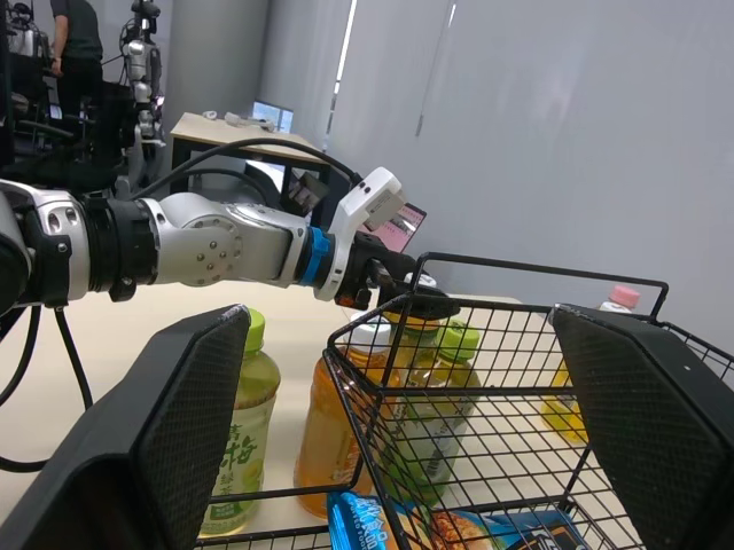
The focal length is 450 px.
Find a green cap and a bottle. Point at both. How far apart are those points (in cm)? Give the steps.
Green cap: pixel (457, 335), depth ≈ 32.3 cm
Bottle: pixel (243, 463), depth ≈ 30.1 cm
Offset in the image plane ≈ 16.9 cm
Depth offset = 32.3 - 30.1 = 2.2 cm
Straight-line distance = √(offset in the image plane² + depth offset²) = √(16.9² + 2.2²) = 17.0 cm
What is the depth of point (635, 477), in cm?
7.2
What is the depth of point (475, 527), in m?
0.286
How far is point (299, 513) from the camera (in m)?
0.331
